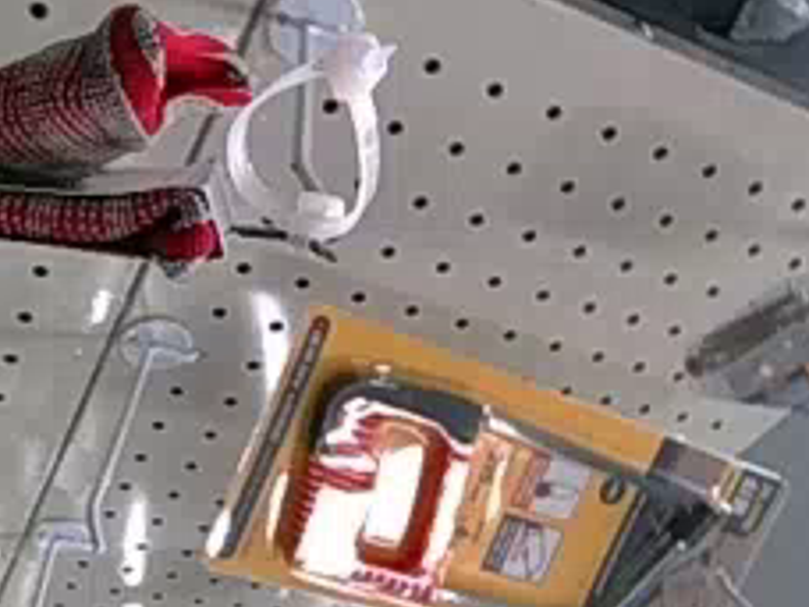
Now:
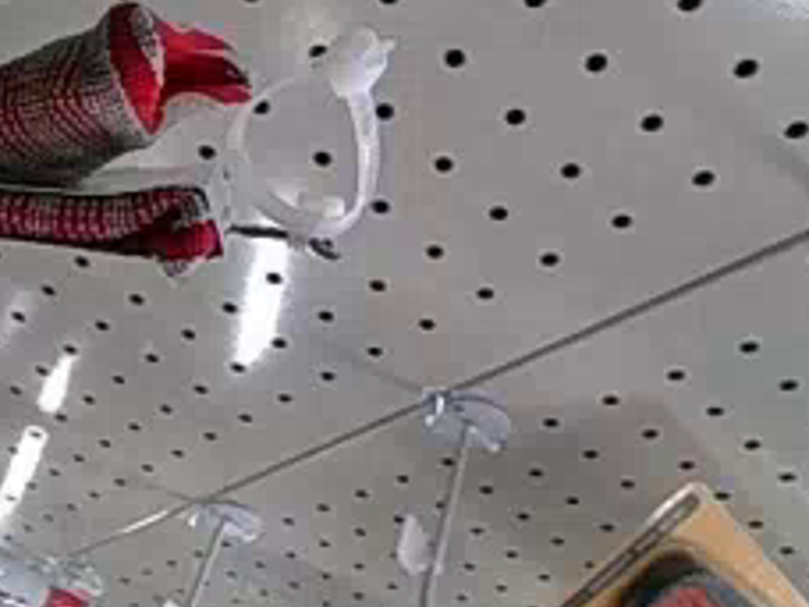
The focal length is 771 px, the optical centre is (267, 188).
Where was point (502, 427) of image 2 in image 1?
[182, 336]
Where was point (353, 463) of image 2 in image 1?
[107, 431]
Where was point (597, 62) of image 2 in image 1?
out of view
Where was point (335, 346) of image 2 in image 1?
out of view
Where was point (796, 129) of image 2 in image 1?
out of view
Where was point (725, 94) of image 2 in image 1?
out of view
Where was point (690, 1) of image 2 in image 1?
out of view
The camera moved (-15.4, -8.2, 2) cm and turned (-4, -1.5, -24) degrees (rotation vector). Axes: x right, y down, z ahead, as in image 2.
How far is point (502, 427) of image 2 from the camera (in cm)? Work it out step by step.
Match in image 1: (182, 336)
Lens distortion: small
Without the rotation = (182, 336) rotated by (4, 1.5, 24) degrees = (161, 240)
Shift in x = 161 - 502 = -341 px
Pixels from centre = 161 - 267 = -106 px
Depth = (focal length · move right - pixels from centre · move ahead) / shift = (771 · (-15.4) - (-106) · 2) / (-341) = (-11873.4 - (-212)) / (-341) = -11661.4 / (-341) = 34.2 cm
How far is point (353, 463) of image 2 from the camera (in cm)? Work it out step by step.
Match in image 1: (107, 431)
Lens distortion: small
Without the rotation = (107, 431) rotated by (4, 1.5, 24) degrees = (58, 294)
Shift in x = 58 - 353 = -295 px
Pixels from centre = 58 - 267 = -209 px
Depth = (focal length · move right - pixels from centre · move ahead) / shift = (771 · (-15.4) - (-209) · 2) / (-295) = (-11873.4 - (-418)) / (-295) = -11455.4 / (-295) = 38.8 cm
